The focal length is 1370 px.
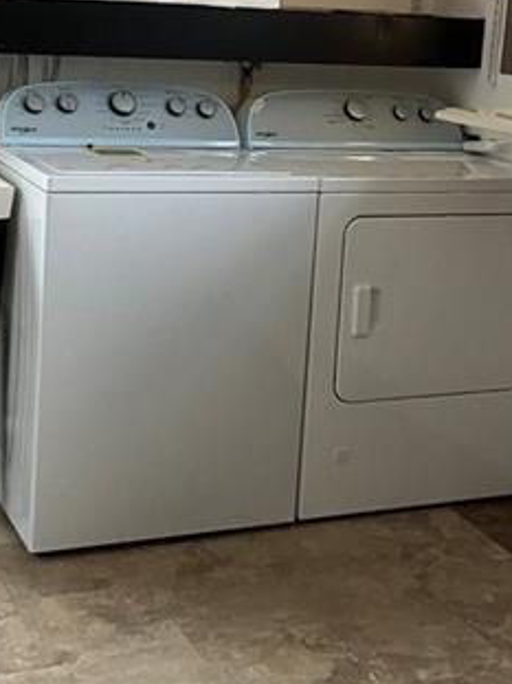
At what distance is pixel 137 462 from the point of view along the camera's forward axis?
10.5 ft

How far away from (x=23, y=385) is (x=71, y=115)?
75 centimetres

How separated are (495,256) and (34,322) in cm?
118

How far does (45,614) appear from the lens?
2939mm

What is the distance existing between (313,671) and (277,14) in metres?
1.68

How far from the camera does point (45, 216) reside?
9.84 feet

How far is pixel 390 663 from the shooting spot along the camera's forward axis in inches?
110

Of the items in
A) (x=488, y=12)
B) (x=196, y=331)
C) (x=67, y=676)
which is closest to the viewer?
(x=67, y=676)

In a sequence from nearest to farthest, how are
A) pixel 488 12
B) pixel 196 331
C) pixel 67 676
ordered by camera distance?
pixel 67 676
pixel 196 331
pixel 488 12

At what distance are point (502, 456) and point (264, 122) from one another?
3.60ft

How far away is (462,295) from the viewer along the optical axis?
345cm

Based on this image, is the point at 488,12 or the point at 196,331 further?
the point at 488,12

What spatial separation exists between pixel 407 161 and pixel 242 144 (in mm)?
448

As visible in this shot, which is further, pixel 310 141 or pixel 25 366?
pixel 310 141

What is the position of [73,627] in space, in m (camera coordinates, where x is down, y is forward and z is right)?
(0.58, 2.89, -0.37)

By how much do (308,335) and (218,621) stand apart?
73 cm

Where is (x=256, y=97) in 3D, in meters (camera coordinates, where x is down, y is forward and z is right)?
(-0.68, 3.78, 0.00)

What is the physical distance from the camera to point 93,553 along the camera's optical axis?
127 inches

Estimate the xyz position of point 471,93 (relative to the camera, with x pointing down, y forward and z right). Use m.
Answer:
(-0.72, 3.90, 0.62)

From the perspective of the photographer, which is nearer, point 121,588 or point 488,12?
point 121,588

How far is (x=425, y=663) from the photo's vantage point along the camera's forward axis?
2.80 meters

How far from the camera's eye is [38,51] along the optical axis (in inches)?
130

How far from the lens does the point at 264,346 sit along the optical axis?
3274mm
